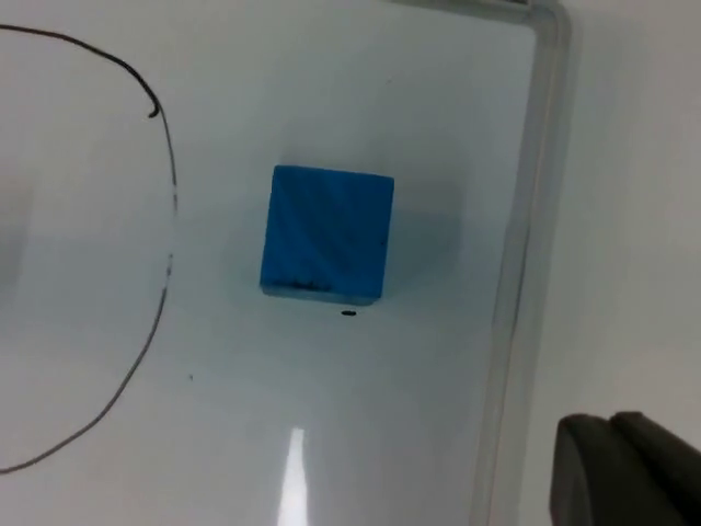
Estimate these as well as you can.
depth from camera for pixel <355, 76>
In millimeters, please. 325 mm
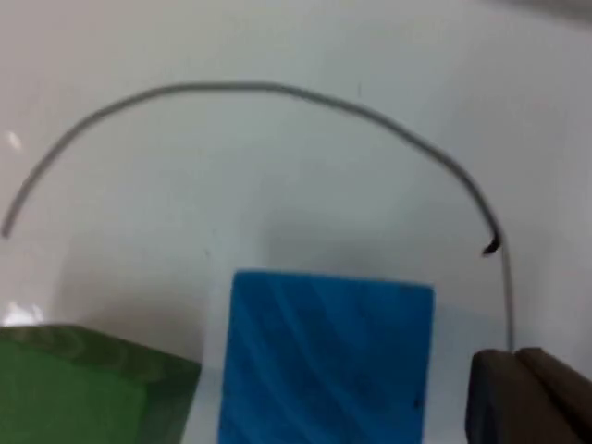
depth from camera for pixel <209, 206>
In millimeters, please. 208 mm
